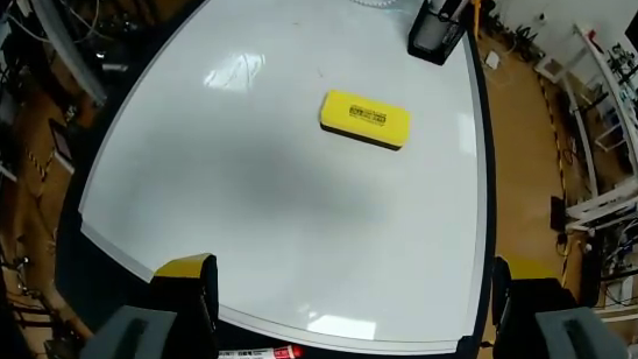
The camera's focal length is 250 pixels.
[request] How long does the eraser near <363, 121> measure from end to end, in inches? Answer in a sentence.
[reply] At full length, the eraser near <363, 121> measures close to 4.4 inches.
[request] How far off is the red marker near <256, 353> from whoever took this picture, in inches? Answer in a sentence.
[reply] The red marker near <256, 353> is at a depth of 7.1 inches.
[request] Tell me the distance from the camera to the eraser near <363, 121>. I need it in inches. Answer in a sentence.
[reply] Measured from the camera, the eraser near <363, 121> is 11.6 inches away.
